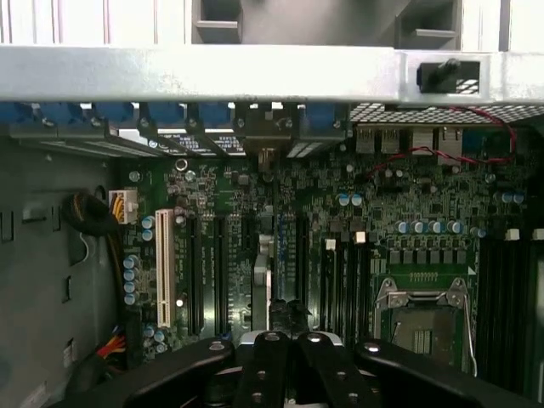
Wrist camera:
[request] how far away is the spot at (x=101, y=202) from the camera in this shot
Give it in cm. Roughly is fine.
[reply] Approx. 22 centimetres.
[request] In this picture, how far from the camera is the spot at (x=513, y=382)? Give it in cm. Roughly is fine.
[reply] Approx. 26 centimetres.
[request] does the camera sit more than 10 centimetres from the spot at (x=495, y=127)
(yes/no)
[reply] Yes.
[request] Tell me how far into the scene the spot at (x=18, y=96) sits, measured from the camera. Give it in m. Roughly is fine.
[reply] Approx. 0.10 metres.
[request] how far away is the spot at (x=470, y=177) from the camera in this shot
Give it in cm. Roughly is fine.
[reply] Approx. 26 centimetres.
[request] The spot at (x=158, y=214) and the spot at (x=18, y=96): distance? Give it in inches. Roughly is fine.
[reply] Approx. 6 inches.
